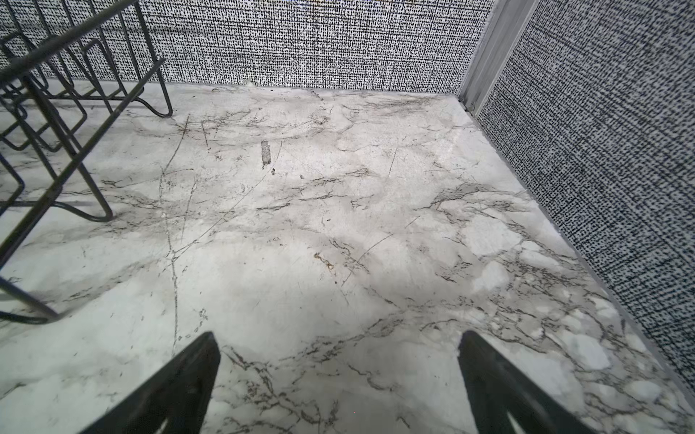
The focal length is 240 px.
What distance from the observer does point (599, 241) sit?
0.271 metres

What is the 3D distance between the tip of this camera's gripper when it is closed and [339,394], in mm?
72

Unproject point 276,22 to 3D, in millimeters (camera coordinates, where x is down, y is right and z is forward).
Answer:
(-239, -85, 332)

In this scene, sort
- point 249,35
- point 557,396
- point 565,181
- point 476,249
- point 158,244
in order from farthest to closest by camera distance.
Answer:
point 249,35 > point 565,181 > point 476,249 > point 158,244 > point 557,396

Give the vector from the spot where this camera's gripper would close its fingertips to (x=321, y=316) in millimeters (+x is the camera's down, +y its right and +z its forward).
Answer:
(20, -13, 78)

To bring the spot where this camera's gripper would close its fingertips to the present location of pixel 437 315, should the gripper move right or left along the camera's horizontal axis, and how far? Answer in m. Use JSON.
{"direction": "right", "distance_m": 0.073}

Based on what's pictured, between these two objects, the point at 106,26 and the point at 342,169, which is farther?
the point at 106,26

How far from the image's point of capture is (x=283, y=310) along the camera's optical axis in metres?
0.173

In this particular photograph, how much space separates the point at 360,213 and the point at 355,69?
0.814 feet

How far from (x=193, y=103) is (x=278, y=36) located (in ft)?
0.486

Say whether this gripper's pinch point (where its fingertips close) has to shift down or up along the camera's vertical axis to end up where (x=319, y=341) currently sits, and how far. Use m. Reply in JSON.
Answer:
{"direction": "down", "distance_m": 0.031}

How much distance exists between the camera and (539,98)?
34.1 cm

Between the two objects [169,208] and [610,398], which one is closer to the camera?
[610,398]

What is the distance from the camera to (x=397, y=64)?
0.370 m

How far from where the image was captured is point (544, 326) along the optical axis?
0.181 metres

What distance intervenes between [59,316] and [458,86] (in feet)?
1.698

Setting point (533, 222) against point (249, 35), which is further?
point (249, 35)

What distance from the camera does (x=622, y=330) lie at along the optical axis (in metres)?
0.183

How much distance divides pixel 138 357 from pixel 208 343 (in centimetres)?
10.7

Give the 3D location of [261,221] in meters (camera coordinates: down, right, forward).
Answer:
(0.009, -0.069, 0.220)

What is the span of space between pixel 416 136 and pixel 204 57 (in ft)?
1.074

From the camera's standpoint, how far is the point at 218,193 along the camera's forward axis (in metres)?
0.236

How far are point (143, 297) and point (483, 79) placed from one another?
500mm

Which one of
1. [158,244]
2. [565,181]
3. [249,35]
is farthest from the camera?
[249,35]

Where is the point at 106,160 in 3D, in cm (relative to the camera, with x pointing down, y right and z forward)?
(-4.9, -24.2, 25.3)

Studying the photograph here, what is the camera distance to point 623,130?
0.828ft

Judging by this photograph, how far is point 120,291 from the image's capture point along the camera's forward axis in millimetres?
172
